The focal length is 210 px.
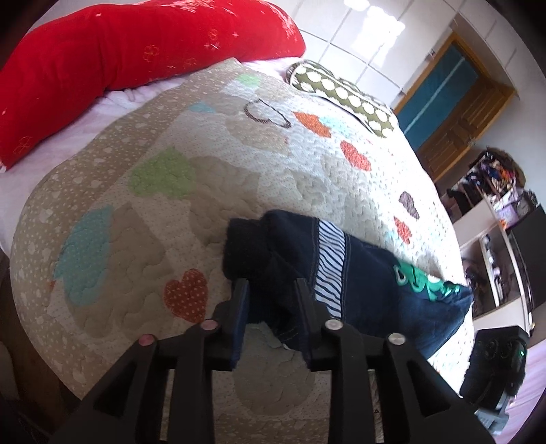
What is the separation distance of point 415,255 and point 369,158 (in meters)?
0.25

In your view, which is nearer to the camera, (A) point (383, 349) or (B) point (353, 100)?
(A) point (383, 349)

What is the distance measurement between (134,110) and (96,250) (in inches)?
9.82

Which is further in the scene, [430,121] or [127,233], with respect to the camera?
[430,121]

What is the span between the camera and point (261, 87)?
458mm

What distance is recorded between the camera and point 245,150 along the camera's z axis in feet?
0.95

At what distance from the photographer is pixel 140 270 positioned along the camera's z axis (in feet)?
0.51

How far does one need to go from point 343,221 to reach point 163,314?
0.826 ft

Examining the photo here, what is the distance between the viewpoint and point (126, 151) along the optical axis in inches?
8.24

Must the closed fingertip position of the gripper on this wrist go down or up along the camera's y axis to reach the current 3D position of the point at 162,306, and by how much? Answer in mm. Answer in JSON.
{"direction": "down", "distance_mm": 30}

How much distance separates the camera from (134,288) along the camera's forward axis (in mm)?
146

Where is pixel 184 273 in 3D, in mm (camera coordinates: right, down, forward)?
(-77, 39, 173)

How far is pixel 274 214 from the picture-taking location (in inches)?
7.61

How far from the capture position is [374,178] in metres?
0.40

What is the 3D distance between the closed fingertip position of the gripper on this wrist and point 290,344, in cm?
6.6

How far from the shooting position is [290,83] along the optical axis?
57.0cm

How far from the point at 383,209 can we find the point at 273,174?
224 mm

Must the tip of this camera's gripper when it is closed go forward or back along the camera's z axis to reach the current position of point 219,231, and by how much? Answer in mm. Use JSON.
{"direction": "forward", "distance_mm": 78}

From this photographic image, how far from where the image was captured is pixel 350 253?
222mm

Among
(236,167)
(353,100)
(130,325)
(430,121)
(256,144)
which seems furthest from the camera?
(430,121)

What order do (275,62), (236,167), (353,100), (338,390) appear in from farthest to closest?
(275,62), (353,100), (236,167), (338,390)

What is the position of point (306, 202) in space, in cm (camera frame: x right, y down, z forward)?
(4.8, -3.7, 27.9)

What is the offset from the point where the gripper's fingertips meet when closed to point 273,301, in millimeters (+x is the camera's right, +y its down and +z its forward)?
(2, 21, 26)

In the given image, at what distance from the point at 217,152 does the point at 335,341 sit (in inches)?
10.45

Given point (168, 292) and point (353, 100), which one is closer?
point (168, 292)

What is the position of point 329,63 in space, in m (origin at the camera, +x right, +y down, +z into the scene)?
(0.562, -1.612, 1.506)

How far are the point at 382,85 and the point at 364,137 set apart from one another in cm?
177.5
